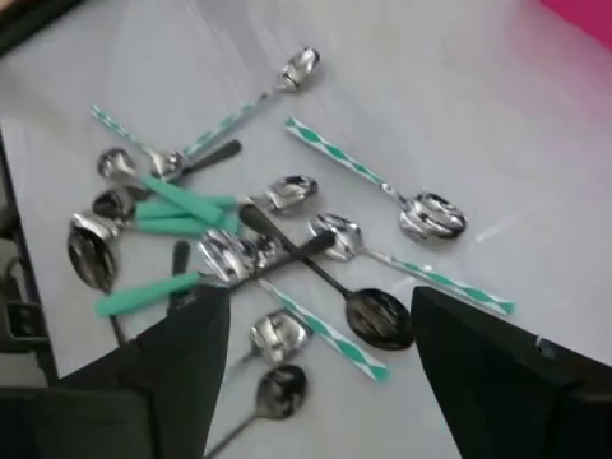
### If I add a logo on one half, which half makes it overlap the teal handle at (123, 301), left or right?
Left

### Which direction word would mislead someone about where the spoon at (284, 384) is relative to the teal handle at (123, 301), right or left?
Left

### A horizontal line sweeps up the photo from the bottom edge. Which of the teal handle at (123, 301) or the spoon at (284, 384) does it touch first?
The spoon

